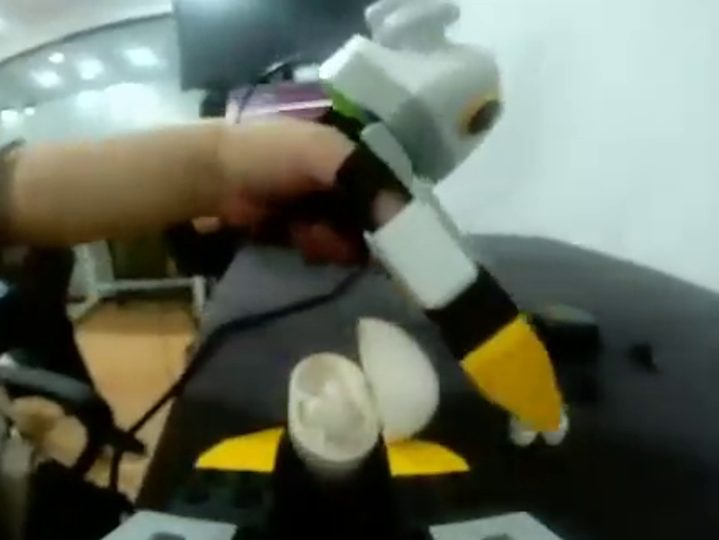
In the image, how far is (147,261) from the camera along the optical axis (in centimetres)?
234.3

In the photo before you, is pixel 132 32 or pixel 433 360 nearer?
pixel 433 360

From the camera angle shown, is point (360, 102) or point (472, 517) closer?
point (472, 517)

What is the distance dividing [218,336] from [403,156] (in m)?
0.177

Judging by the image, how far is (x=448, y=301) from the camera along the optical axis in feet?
0.328

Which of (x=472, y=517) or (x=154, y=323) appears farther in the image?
(x=154, y=323)

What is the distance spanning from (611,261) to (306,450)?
628 millimetres

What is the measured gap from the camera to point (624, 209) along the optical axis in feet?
1.796

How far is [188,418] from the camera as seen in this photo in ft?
0.466

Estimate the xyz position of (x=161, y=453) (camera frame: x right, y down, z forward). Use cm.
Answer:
(-8.1, 7.7, 11.5)

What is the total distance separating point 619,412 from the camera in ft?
0.451

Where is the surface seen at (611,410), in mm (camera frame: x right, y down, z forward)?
(134, 73, 141)

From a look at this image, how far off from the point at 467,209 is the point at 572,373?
103.7 cm

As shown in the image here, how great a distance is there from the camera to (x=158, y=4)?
5.821ft

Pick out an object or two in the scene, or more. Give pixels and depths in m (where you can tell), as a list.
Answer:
- earphone [562,432]
- open white charging case [333,405]: 0.099 m

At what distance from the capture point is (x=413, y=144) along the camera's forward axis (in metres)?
0.138

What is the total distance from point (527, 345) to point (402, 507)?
5.9cm

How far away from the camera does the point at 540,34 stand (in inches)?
25.56
